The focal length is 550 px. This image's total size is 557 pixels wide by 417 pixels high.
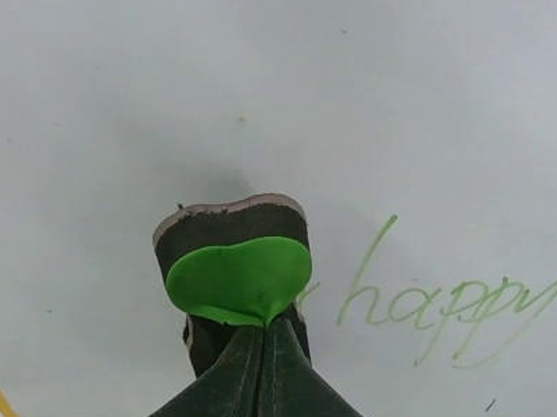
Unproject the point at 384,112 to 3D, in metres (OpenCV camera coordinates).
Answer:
(0.032, -0.029, 0.168)

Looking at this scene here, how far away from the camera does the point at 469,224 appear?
0.622 feet

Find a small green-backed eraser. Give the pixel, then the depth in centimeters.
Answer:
[238, 277], 12.7 centimeters

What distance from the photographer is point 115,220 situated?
7.87 inches

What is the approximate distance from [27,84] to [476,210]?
0.149m

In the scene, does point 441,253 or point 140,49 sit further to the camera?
point 441,253

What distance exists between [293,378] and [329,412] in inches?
0.64

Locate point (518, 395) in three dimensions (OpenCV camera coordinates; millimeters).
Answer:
(111, 86, 244)

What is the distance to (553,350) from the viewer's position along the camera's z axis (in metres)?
0.225

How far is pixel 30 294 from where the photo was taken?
0.743 ft

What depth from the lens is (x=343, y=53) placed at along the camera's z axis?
159 mm

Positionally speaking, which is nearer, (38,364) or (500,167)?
(500,167)

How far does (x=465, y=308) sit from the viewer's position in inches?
8.41

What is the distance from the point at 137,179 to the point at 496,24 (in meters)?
0.120

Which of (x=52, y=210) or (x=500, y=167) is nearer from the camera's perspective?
(x=500, y=167)

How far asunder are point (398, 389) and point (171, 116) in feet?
0.530

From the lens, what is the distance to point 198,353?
0.146 metres

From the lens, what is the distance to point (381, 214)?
7.47 inches
